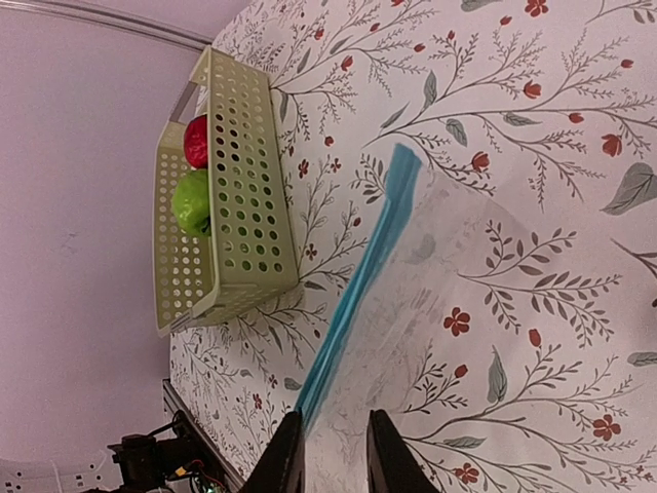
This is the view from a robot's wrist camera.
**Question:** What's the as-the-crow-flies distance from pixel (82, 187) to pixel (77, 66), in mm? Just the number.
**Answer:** 244

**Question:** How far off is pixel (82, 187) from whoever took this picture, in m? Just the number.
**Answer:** 0.537

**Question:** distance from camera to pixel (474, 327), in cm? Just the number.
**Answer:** 18.2

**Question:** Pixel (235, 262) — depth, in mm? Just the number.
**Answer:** 267

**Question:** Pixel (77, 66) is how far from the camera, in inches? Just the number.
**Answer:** 19.5

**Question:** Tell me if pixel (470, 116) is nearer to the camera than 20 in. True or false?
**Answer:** True

